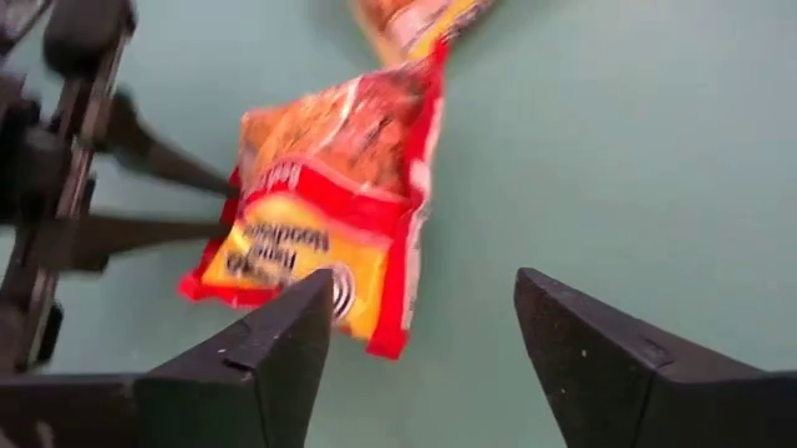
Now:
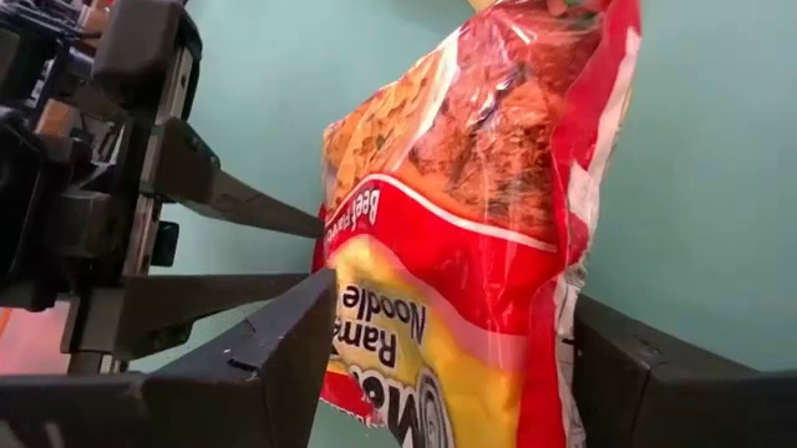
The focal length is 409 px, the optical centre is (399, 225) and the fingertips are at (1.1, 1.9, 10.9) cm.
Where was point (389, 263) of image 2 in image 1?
[304, 209]
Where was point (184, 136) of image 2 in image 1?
[128, 104]
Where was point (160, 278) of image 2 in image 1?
[99, 217]
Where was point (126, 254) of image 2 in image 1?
[61, 195]
